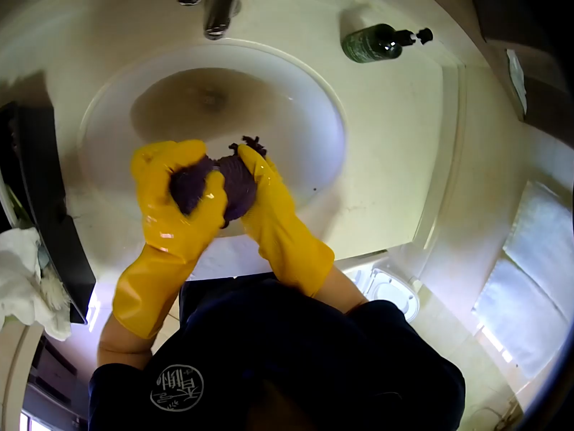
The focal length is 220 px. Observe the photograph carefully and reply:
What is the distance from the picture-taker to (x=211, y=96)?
0.39 meters

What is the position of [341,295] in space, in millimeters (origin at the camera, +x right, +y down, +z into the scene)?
(85, 119, 309)

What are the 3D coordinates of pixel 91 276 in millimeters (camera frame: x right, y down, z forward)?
(-390, 131, 305)

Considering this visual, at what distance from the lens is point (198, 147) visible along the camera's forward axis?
0.19 meters

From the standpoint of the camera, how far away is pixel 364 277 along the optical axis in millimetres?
1300

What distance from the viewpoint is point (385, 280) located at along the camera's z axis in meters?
1.21

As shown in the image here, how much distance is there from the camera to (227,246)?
0.41m

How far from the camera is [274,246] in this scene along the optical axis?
29.0cm

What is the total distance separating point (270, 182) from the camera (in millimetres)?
274

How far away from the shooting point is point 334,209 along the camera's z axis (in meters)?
0.46

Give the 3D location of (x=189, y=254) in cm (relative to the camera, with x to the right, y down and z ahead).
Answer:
(-9.3, 3.8, 19.5)

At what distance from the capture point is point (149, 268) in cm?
19.4

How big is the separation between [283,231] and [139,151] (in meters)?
0.19
